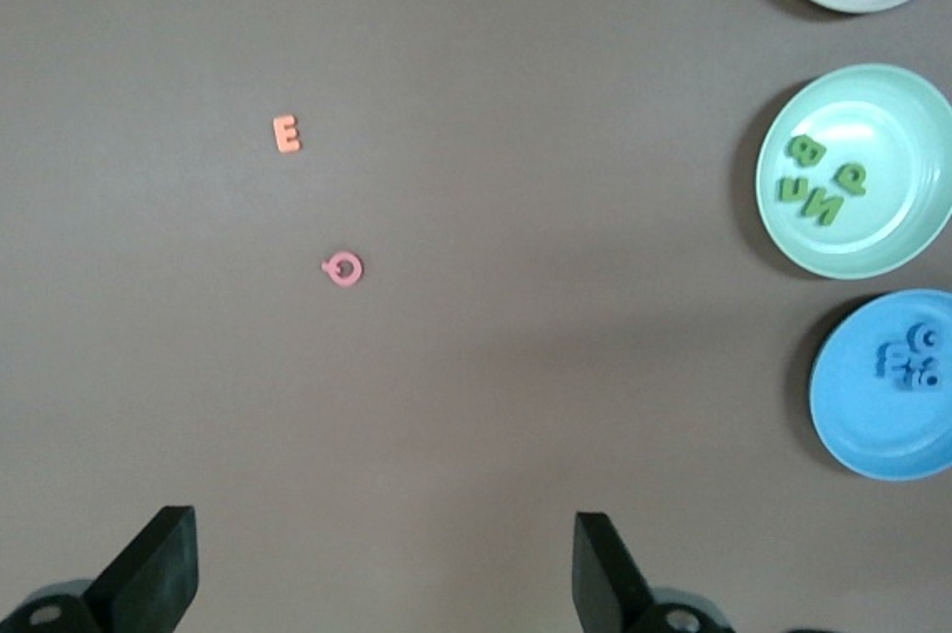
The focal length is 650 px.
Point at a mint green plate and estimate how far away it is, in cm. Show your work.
Position in the image: (854, 168)
Endpoints: (854, 67), (854, 277)
Size in the image = 277 - 67 = 210 px
Actual size ≈ 19.8 cm
Depth = focal length · actual size / size in the image = 650 · 19.8 / 210 = 61.3 cm
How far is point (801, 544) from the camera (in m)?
0.692
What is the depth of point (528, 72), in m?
0.608
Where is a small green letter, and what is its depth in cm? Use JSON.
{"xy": [803, 148], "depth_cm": 61.4}
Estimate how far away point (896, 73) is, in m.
0.590
